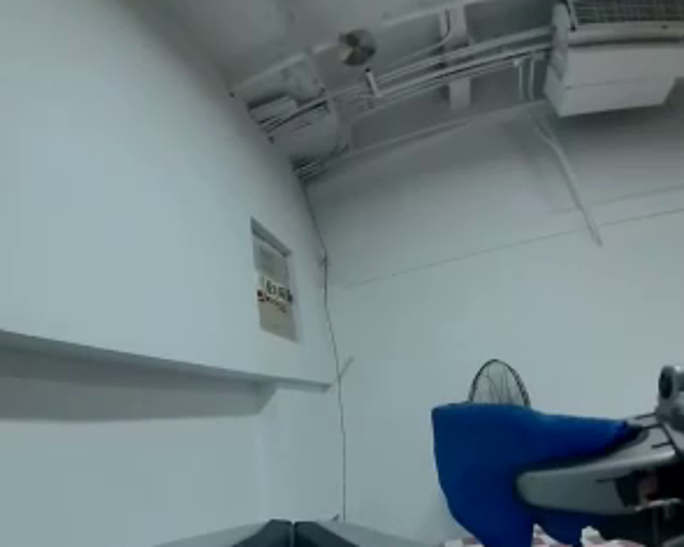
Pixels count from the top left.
From where this photo was taken, how far away is the cloth at (497, 471)?
20 cm.

What's the distance to pixel (272, 237) from the camera position?
180 cm.

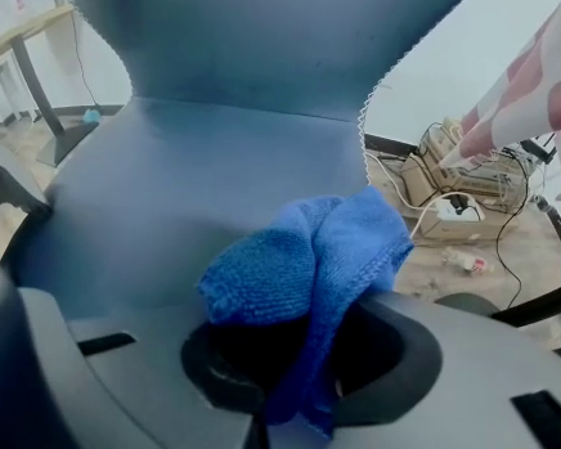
From where this photo was taken, how far away is the power strip at (467, 212)?
48 cm.

What's the distance to pixel (242, 214) from the camera position?
15 cm.

